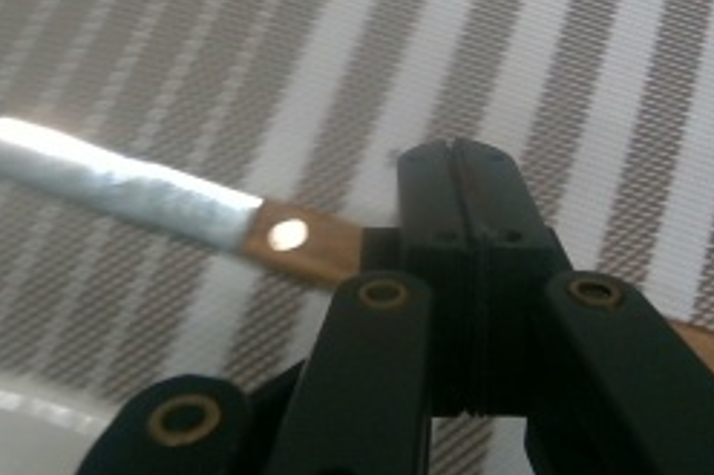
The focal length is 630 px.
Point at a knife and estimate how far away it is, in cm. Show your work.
Position in the image: (277, 234)
Endpoints: (77, 203), (95, 148)
Size in pixels = √((95 − 77)² + (203 − 148)²) = 58 px
Physical size ≈ 1.3 cm
Depth = focal length × physical size ÷ size in pixels = 630 × 1.3 ÷ 58 = 14.1 cm
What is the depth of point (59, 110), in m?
0.14
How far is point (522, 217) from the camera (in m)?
0.09
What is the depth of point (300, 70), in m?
0.15
